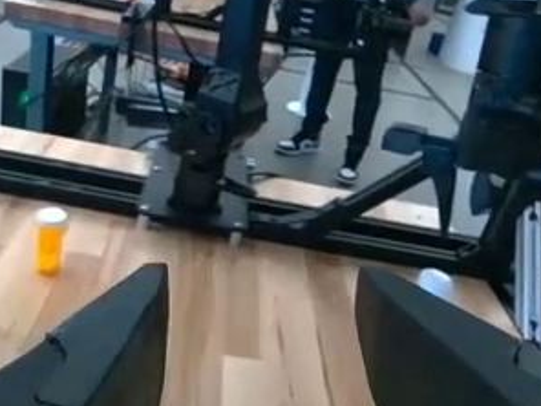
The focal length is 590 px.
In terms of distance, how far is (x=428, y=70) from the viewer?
17.730 feet

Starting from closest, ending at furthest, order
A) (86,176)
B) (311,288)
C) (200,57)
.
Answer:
(311,288) → (86,176) → (200,57)

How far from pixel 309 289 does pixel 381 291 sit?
0.539 meters

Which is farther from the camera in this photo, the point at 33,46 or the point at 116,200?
the point at 33,46

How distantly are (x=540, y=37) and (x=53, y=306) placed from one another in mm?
477

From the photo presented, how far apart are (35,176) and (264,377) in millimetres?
387

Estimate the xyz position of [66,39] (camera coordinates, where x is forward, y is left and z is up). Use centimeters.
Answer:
(175.3, 62.4, 50.1)

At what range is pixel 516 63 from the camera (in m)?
0.523

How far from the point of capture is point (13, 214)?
62.8cm

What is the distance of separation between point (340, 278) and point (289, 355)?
0.503 feet

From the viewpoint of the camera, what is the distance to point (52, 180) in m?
0.677

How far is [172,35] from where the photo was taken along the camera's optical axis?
165.7 centimetres

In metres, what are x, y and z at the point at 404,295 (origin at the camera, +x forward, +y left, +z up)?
(0.094, -0.021, -0.014)

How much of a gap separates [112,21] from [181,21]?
20.3 centimetres

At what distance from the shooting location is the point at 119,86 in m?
2.728

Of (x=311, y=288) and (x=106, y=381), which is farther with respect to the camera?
(x=311, y=288)

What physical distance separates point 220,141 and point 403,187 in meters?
0.207

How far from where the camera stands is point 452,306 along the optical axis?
0.298 ft

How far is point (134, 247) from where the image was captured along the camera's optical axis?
62.3 centimetres

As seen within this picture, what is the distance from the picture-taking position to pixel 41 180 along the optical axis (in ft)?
2.209

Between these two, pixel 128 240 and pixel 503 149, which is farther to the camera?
pixel 128 240

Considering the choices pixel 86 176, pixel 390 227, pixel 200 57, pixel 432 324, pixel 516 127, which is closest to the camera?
pixel 432 324

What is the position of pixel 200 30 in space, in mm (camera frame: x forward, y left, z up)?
(1671, 203, 494)
